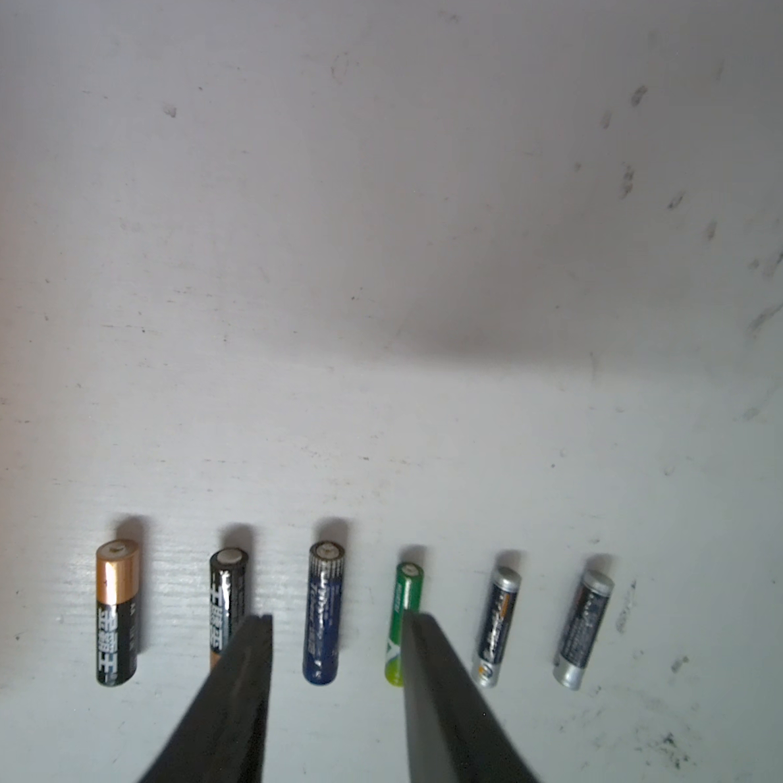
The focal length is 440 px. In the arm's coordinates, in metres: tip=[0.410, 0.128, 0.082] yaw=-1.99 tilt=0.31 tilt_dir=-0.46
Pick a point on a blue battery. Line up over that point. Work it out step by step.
Blue battery: at (325, 554)
Going straight down, the gripper lands at: (330, 502)
Gap right in the picture ≈ -0.002 m
Gap up in the picture ≈ -0.015 m
Picture right, in the arm's axes = (cos(yaw), sin(yaw)) = (cos(-1.99), sin(-1.99)) = (-0.407, -0.913)
Picture up, in the arm's axes = (-sin(yaw), cos(yaw)) = (0.913, -0.407)
Move = gap right * picture right + gap up * picture up = -0.002 * (-0.407, -0.913) + (-0.015) * (0.913, -0.407) = (-0.013, 0.008) m
Target = tip + move = (0.410, 0.128) + (-0.013, 0.008) = (0.397, 0.136) m
Length of the move = sqrt((-0.013)^2 + 0.008^2) = 0.015 m
Lined up before moving (within 0.02 m)? 0.015 < 0.02, so yes
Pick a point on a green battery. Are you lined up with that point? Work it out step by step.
Green battery: at (408, 583)
Going straight down, the gripper lands at: (330, 502)
Gap right in the picture ≈ 0.028 m
Gap up in the picture ≈ -0.026 m
Picture right, in the arm's axes = (cos(yaw), sin(yaw)) = (cos(-1.99), sin(-1.99)) = (-0.407, -0.913)
Picture up, in the arm's axes = (-sin(yaw), cos(yaw)) = (0.913, -0.407)
Move = gap right * picture right + gap up * picture up = 0.028 * (-0.407, -0.913) + (-0.026) * (0.913, -0.407) = (-0.035, -0.015) m
Target = tip + move = (0.410, 0.128) + (-0.035, -0.015) = (0.375, 0.113) m
Length of the move = sqrt((-0.035)^2 + (-0.015)^2) = 0.038 m
Lined up (within 0.02 m)? 0.038 >= 0.02, so no
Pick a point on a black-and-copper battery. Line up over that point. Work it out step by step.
Black-and-copper battery: at (118, 554)
Going straight down, the gripper lands at: (330, 502)
Gap right in the picture ≈ -0.075 m
Gap up in the picture ≈ -0.015 m
Picture right, in the arm's axes = (cos(yaw), sin(yaw)) = (cos(-1.99), sin(-1.99)) = (-0.407, -0.913)
Picture up, in the arm's axes = (-sin(yaw), cos(yaw)) = (0.913, -0.407)
Move = gap right * picture right + gap up * picture up = -0.075 * (-0.407, -0.913) + (-0.015) * (0.913, -0.407) = (0.017, 0.075) m
Target = tip + move = (0.410, 0.128) + (0.017, 0.075) = (0.427, 0.203) m
Length of the move = sqrt(0.017^2 + 0.075^2) = 0.077 m
Lined up before moving (within 0.02 m)? 0.077 >= 0.02, so no
